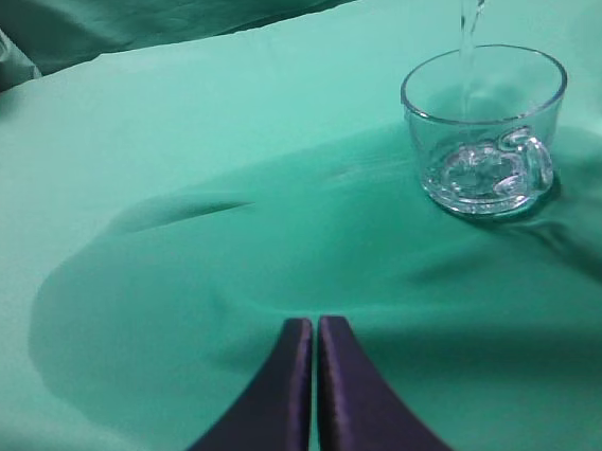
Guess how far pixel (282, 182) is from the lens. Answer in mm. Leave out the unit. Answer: 392
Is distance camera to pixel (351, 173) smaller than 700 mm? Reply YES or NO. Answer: YES
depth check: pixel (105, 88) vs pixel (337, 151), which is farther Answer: pixel (105, 88)
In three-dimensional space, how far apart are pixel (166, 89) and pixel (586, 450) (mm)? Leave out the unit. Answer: 485
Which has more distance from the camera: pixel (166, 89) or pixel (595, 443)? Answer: pixel (166, 89)
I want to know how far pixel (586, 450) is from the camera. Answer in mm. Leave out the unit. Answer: 211
